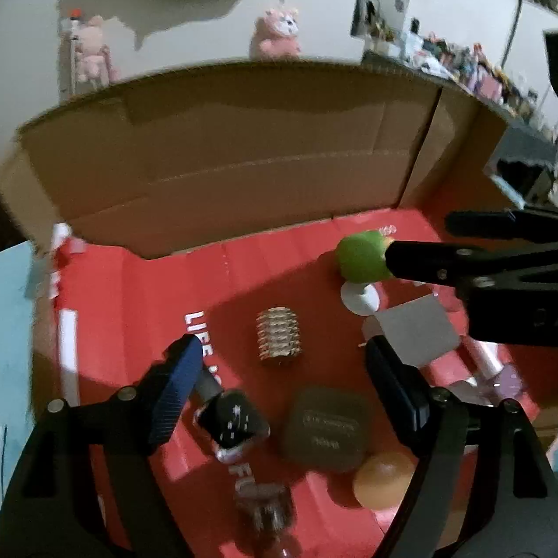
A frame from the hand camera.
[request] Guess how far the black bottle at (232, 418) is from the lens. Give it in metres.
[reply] About 0.123 metres.
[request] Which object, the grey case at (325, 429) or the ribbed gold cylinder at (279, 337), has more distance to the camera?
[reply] The ribbed gold cylinder.
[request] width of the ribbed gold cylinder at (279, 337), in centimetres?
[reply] About 2.5 centimetres.
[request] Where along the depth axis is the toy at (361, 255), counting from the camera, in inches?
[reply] About 7.0 inches.
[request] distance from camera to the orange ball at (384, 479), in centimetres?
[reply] About 10.6 centimetres.
